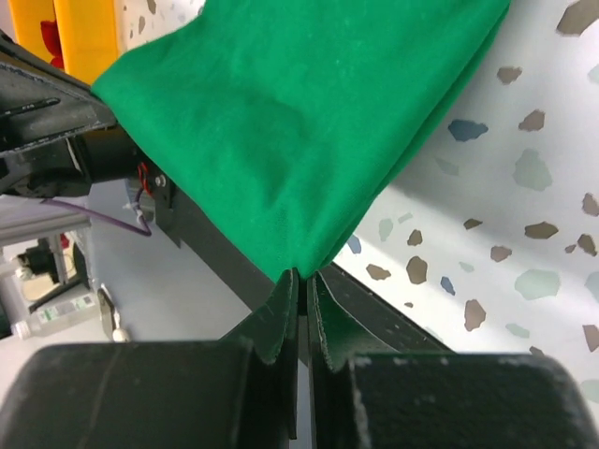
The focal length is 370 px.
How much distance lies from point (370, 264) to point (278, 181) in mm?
110

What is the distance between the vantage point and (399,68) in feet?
0.58

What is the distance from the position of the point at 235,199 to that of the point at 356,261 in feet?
0.39

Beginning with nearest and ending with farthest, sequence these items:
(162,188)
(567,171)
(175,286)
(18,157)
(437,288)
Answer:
(567,171)
(437,288)
(18,157)
(162,188)
(175,286)

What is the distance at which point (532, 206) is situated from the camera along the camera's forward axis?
17.4 centimetres

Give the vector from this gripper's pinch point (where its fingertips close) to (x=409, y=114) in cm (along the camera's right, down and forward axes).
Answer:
(4.6, -6.9, 1.2)

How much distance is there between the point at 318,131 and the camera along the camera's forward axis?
192mm

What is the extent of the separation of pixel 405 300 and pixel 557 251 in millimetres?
95

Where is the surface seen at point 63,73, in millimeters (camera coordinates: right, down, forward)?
(-162, -104, 241)

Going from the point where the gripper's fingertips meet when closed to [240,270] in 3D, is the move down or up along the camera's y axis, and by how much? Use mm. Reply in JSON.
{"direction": "down", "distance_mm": 23}

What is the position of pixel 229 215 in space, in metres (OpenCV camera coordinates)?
(-0.037, -0.007, 0.175)

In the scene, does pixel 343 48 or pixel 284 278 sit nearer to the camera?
pixel 284 278

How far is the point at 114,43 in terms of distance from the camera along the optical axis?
1.470ft

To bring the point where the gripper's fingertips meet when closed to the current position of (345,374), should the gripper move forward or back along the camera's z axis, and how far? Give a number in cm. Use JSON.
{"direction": "back", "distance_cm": 11.3}

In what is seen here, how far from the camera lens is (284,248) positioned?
0.16 metres

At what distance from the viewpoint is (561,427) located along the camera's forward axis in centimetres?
2.9

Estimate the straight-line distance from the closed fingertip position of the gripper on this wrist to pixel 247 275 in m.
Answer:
0.22

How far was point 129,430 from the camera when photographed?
29 millimetres

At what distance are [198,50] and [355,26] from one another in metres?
0.11

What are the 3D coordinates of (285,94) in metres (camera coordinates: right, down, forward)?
(-0.012, -0.081, 0.217)

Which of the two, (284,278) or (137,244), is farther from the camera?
(137,244)

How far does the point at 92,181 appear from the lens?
0.42m

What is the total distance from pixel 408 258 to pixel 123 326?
716 millimetres

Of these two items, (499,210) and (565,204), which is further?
(499,210)

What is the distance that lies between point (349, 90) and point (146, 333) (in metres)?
0.60

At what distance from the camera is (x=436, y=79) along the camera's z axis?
0.16 m

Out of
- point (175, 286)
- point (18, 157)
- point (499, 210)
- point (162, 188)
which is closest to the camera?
point (499, 210)
